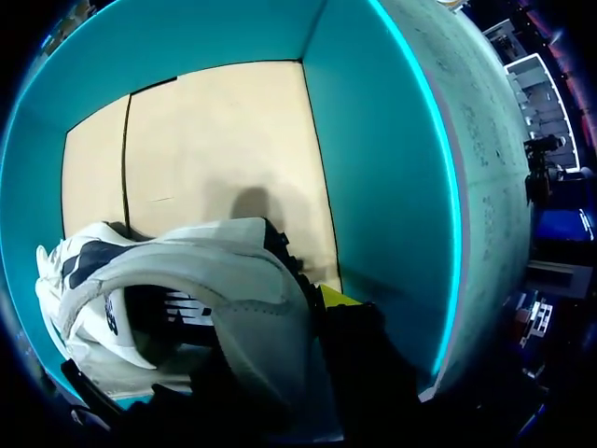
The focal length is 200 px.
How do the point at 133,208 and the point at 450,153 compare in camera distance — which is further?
the point at 133,208

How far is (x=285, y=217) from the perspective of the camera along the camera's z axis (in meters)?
0.182

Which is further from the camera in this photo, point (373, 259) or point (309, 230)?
point (309, 230)

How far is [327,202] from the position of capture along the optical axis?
0.191 m

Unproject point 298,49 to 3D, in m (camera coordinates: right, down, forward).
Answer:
(-0.005, -0.179, 0.159)

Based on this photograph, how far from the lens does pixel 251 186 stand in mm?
174

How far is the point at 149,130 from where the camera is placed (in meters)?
0.144

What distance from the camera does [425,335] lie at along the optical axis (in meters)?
0.077

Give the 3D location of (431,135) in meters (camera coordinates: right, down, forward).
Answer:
(0.053, -0.033, 0.064)

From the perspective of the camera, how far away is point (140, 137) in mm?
142

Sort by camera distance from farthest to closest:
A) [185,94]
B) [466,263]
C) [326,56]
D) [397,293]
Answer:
[466,263] → [185,94] → [326,56] → [397,293]

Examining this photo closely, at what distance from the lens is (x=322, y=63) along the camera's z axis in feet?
0.448

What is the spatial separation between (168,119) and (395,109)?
0.200 meters

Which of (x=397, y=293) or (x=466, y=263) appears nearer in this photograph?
(x=397, y=293)

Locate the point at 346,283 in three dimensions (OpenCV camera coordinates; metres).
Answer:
(0.042, 0.065, 0.179)

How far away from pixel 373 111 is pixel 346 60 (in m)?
0.049

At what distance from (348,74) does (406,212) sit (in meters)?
0.098

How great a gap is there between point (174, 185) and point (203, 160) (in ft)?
0.120

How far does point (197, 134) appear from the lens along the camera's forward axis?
15.8 cm

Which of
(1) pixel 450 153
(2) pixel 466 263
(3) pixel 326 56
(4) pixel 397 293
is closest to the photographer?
(1) pixel 450 153

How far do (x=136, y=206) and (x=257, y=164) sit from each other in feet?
0.435

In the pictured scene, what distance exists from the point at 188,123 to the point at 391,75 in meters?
0.177

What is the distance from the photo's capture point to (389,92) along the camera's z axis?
79 mm
